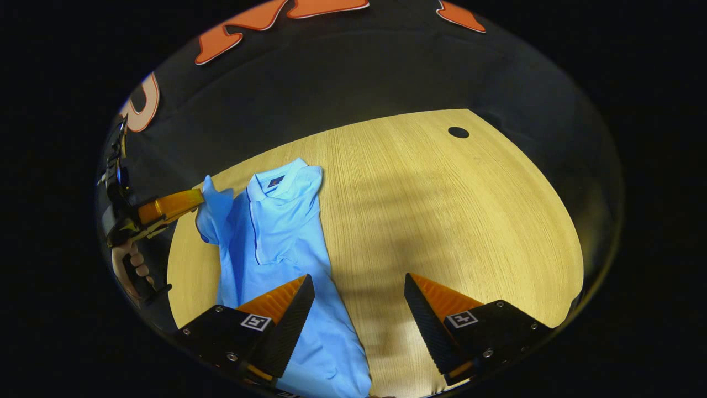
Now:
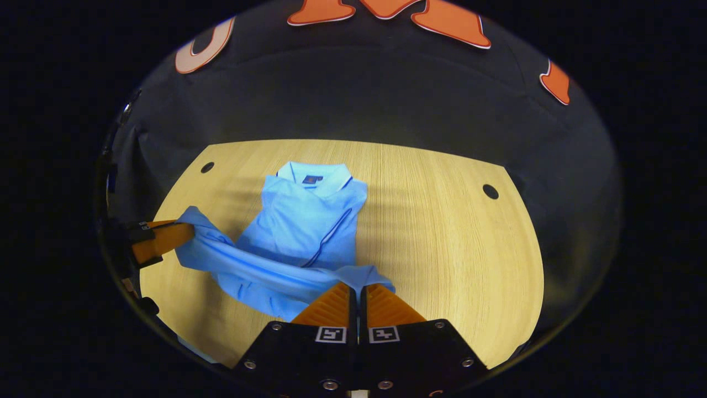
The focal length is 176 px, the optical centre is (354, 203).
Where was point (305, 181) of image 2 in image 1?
[270, 185]
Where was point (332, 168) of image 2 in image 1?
[289, 165]
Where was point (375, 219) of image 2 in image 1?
[337, 196]
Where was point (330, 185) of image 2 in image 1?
[288, 180]
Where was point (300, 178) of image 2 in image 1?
[265, 185]
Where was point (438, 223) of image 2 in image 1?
[406, 179]
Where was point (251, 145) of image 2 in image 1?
[223, 173]
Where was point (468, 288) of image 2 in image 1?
[469, 240]
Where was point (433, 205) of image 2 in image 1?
[395, 163]
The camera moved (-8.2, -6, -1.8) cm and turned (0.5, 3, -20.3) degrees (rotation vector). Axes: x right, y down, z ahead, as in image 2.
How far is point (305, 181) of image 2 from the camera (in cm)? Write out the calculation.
In image 1: (270, 185)
Lens distortion: too large to triangulate
Estimated depth ≈ 40.1 cm
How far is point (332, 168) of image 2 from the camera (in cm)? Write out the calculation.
In image 1: (289, 165)
Lens distortion: too large to triangulate
Estimated depth ≈ 42.5 cm
